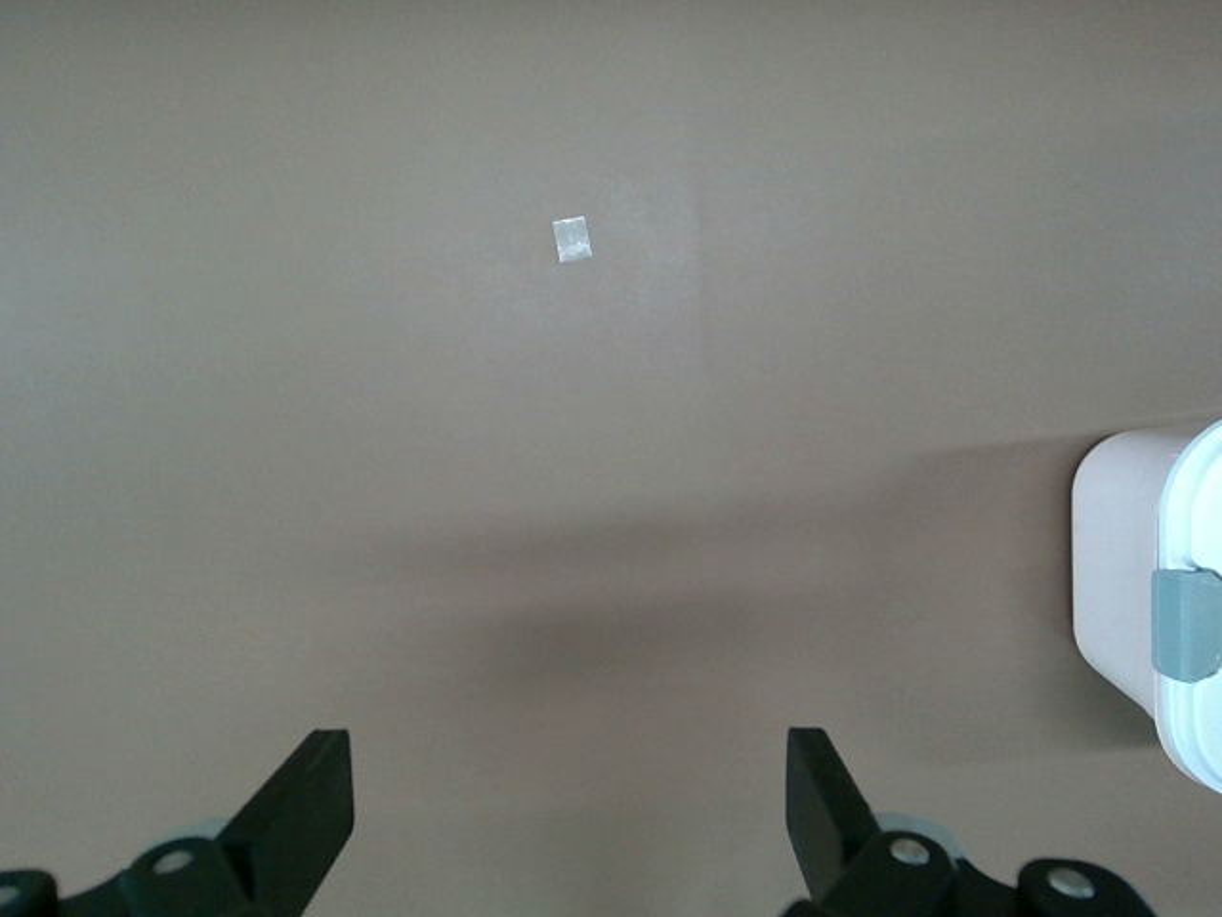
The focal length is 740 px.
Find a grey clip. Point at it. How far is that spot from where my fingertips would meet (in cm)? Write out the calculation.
Where the fingertips would meet: at (570, 746), depth: about 16.4 cm
Grey clip: at (1186, 597), depth: about 42.5 cm
Ahead = object depth - fingertip depth = 42.5 - 16.4 = 26.1 cm
Right of the fingertips: about 34.0 cm
Down from the fingertips: about 1.3 cm
Straight-line distance = sqrt(ahead^2 + right^2 + down^2) = sqrt(26.1^2 + 34.0^2 + 1.3^2) = 42.9 cm
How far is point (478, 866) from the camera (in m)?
0.607
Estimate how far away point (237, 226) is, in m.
0.529
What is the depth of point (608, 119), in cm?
51.9
